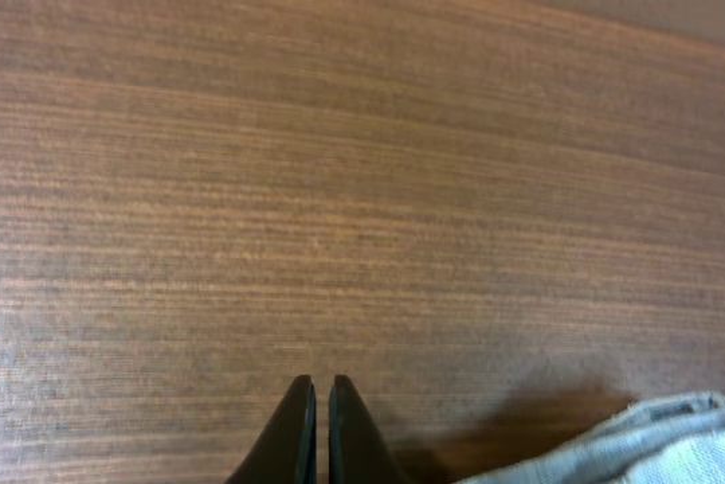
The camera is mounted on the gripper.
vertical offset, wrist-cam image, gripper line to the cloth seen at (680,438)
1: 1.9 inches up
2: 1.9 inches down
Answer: 2
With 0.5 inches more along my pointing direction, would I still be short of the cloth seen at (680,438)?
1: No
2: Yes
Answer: 2
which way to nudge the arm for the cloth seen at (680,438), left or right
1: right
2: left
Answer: 1
